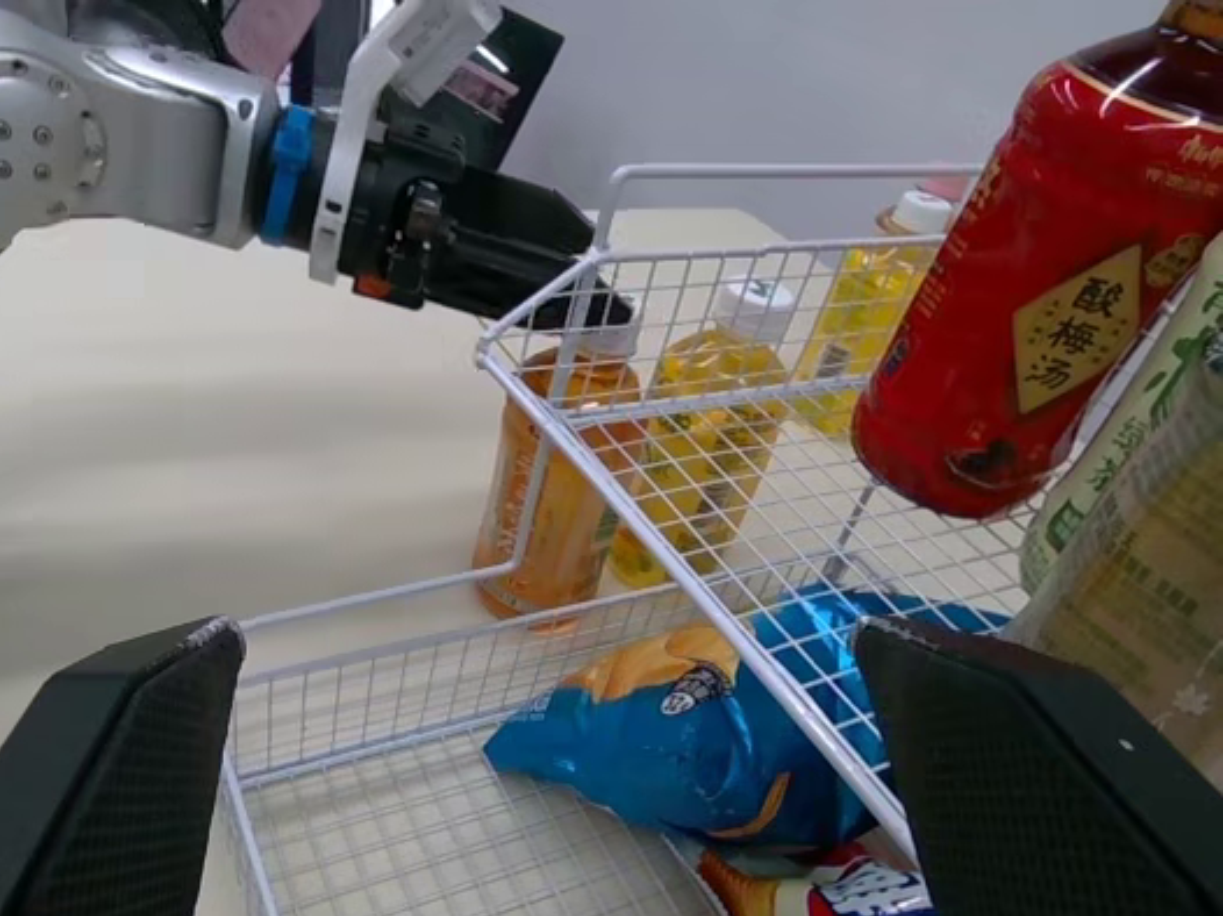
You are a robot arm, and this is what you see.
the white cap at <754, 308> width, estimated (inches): 1.2
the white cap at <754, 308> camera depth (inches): 13.9
